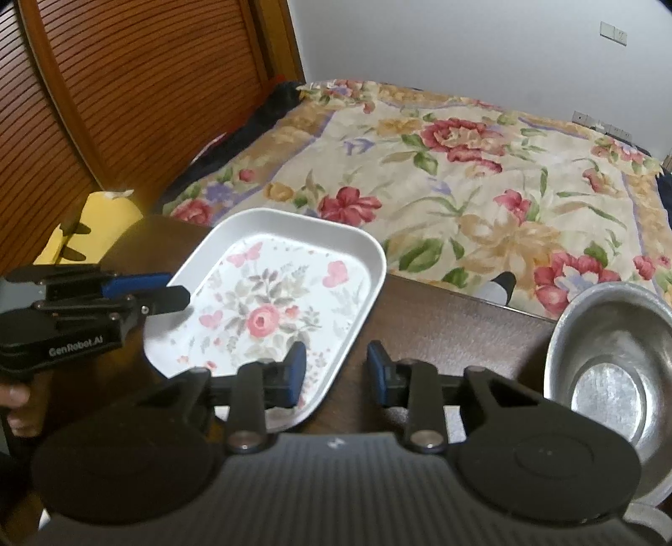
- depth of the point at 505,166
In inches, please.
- It's about 27.5in away.
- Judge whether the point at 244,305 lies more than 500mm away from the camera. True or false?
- false
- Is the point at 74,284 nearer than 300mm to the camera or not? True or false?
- true
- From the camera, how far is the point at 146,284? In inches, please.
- The point at 146,284 sits about 7.7in away.
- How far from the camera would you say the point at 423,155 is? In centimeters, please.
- Approximately 76.0cm.
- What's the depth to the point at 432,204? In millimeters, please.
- About 641mm from the camera.
